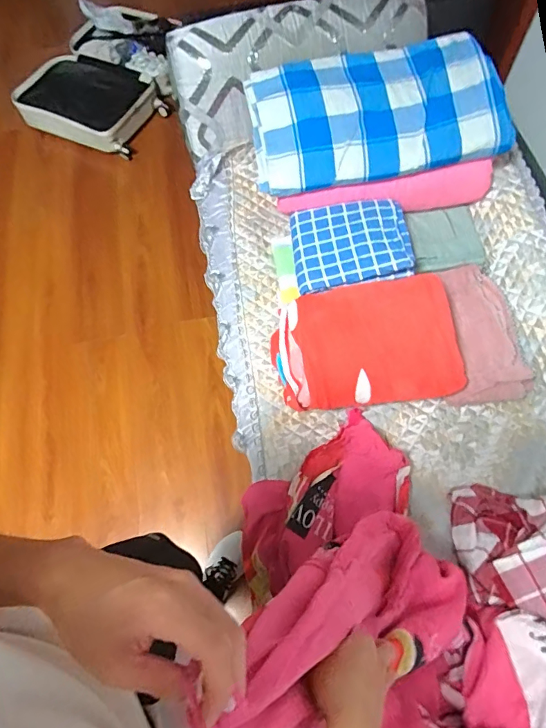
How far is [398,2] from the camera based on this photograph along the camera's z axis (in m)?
1.139

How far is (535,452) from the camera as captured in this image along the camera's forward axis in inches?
37.84

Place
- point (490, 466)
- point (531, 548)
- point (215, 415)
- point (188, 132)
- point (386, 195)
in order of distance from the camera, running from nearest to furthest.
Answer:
point (531, 548) < point (490, 466) < point (386, 195) < point (188, 132) < point (215, 415)

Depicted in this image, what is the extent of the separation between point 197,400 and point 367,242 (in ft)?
2.405

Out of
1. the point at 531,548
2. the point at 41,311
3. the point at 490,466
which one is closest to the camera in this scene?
the point at 531,548

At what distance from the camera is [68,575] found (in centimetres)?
28.0

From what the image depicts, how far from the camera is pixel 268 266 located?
1.215 meters

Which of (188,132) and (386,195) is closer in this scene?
(386,195)

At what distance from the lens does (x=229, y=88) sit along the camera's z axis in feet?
3.840

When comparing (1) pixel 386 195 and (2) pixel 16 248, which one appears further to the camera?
(2) pixel 16 248

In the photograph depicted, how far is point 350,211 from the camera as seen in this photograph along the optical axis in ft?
3.533

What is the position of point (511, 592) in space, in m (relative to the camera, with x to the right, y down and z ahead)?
(0.425, 0.407, 0.787)

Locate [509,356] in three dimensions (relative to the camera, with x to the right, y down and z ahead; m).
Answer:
(0.528, -0.018, 0.984)

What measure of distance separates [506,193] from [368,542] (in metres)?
0.936

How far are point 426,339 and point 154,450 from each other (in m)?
0.912

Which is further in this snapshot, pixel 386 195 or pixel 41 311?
pixel 41 311

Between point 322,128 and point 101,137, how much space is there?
1175 millimetres

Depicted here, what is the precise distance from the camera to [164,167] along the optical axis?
195.6 centimetres

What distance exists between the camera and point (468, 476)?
95.9 centimetres

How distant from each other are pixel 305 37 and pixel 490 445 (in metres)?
1.121

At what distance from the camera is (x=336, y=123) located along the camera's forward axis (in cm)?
102.9

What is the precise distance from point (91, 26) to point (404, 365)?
7.164 ft

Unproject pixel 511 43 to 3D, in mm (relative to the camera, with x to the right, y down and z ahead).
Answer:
(664, -893, 1230)
